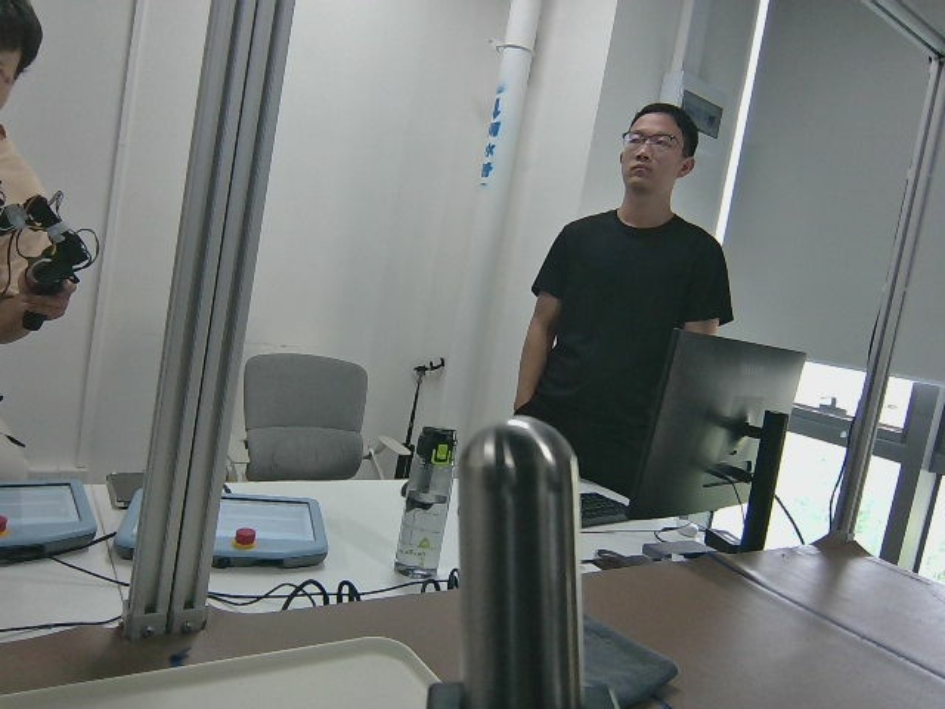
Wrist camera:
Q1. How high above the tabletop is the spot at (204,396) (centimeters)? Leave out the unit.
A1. 21.7

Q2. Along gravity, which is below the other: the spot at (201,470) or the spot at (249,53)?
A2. spot at (201,470)

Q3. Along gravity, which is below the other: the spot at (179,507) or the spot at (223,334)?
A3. spot at (179,507)

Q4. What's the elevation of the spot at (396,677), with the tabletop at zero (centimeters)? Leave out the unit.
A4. 0.0

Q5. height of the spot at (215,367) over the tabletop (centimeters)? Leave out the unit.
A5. 24.3

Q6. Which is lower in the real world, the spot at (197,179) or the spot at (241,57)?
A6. spot at (197,179)

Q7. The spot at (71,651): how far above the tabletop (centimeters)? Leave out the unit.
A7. 0.0

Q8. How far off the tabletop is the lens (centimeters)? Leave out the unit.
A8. 36.6

